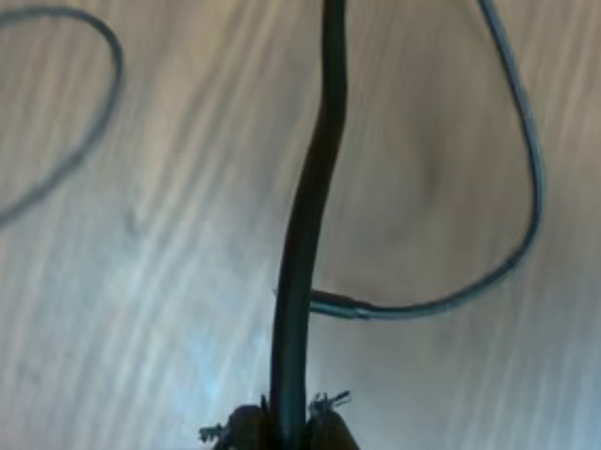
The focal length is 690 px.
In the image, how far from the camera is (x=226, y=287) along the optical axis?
1.057ft

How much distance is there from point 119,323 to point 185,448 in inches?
2.54

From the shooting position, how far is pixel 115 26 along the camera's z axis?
32.9 cm

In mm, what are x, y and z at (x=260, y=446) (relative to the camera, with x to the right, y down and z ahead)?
(-5, 25, 79)

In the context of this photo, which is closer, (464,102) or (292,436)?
(292,436)

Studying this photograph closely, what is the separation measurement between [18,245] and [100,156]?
0.057 meters

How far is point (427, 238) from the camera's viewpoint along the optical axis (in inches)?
12.68

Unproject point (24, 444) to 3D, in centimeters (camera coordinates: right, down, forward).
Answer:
(-12.6, 10.0, 32.0)

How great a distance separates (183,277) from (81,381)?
0.218 feet

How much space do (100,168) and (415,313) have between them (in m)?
0.162

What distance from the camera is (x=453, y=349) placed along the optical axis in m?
0.319

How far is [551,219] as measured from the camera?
0.322 metres

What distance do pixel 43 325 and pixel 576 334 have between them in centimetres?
24.7

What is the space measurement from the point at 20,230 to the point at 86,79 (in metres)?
0.078

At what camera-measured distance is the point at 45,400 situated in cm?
32.1

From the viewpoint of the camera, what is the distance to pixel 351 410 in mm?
319

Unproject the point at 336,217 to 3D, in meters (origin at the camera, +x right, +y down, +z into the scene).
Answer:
(0.017, -0.004, 0.323)

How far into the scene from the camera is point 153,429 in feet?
1.047

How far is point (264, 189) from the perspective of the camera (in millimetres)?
324

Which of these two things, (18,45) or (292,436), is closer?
(292,436)

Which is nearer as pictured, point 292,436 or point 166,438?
point 292,436
